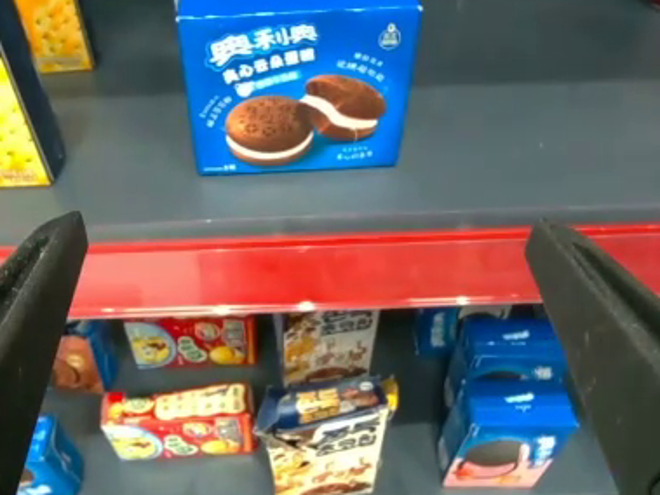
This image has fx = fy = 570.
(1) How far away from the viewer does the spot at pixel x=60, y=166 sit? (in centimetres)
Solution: 30.9 cm.
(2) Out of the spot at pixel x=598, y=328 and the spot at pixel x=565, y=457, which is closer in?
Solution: The spot at pixel x=598, y=328.
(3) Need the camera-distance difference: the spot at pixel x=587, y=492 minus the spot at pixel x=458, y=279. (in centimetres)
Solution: 31.5 cm.
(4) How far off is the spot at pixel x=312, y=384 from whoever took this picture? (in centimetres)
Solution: 51.8 cm.
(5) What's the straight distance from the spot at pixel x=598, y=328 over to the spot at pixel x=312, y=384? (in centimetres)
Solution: 43.3 cm.
